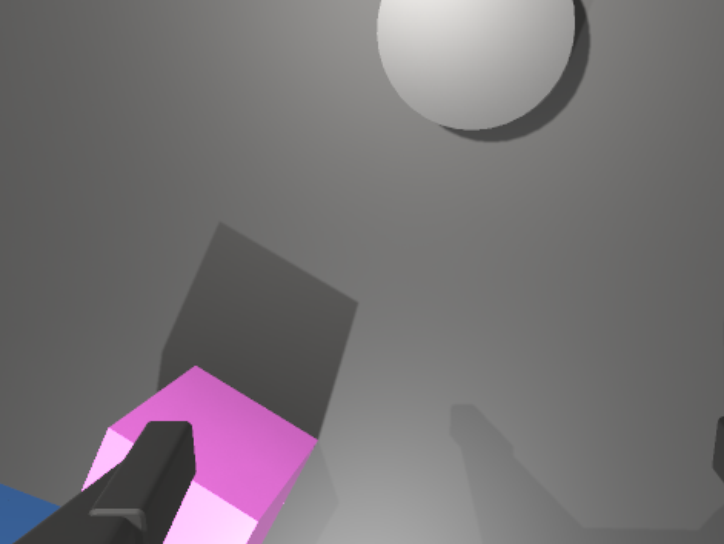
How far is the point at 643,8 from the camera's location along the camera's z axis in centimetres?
21.5

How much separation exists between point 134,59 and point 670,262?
0.198 m

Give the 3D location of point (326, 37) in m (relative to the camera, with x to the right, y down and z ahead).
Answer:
(-0.012, -0.078, 0.244)

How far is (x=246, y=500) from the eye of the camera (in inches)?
9.22

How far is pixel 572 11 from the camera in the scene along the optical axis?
0.204 metres

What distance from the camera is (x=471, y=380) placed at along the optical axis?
0.258m

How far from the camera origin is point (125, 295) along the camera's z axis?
0.948ft

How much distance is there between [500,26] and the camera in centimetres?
21.0

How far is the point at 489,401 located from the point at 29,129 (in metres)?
0.200

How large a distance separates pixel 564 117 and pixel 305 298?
0.111 metres

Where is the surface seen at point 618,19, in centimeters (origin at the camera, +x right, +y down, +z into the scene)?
(7.8, -7.7, 21.7)

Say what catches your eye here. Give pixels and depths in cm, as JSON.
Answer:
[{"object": "cap", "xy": [475, 26], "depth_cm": 21.2}, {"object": "cube", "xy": [219, 495], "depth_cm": 23.1}]

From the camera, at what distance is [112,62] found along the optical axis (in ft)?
0.877

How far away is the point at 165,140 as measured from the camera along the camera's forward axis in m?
0.269
